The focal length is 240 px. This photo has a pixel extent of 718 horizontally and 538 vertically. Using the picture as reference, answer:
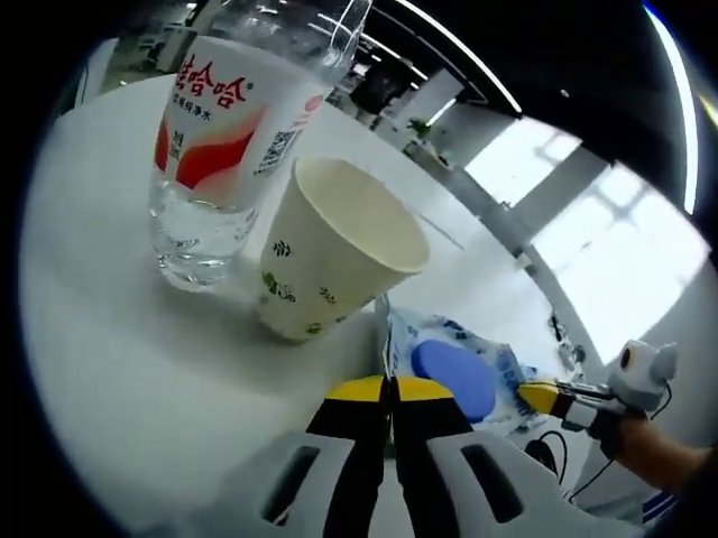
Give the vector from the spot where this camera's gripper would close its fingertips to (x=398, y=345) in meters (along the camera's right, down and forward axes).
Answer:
(0.014, 0.000, 0.039)

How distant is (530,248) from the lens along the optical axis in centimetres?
240.4

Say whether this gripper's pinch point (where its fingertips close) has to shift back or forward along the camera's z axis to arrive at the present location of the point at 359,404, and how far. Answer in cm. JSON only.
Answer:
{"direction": "back", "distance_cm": 4.2}

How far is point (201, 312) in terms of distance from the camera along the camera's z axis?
9.4 centimetres

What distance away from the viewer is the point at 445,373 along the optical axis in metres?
0.168

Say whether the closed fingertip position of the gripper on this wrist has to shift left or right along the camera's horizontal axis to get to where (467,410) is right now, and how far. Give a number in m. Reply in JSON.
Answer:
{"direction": "right", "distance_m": 0.068}

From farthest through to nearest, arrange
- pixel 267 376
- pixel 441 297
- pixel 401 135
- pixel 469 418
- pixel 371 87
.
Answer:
1. pixel 401 135
2. pixel 371 87
3. pixel 441 297
4. pixel 469 418
5. pixel 267 376

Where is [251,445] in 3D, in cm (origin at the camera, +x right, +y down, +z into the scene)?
(-5.7, 7.4, 7.2)

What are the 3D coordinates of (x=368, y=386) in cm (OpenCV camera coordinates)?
(-0.6, 4.9, 9.8)

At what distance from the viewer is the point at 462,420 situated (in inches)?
2.59

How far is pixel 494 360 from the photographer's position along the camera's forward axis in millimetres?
229

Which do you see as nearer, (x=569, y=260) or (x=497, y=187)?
(x=569, y=260)

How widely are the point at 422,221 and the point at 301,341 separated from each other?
13.65 inches

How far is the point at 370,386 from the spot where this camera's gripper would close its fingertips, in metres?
0.027

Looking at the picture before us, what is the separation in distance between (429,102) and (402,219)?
227.28 inches

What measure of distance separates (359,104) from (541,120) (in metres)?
3.152

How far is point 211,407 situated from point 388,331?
112 millimetres

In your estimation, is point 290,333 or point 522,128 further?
point 522,128

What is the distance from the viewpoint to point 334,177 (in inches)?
4.35

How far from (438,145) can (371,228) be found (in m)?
5.908

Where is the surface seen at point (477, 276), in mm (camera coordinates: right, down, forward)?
(188, 3, 446)

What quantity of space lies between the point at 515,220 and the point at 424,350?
7.953ft

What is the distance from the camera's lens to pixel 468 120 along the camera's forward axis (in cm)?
440.7

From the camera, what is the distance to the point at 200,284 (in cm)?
9.7

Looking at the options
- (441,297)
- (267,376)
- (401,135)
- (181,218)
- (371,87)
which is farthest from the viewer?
(401,135)

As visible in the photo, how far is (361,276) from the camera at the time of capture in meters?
0.079

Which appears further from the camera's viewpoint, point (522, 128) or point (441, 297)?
point (522, 128)
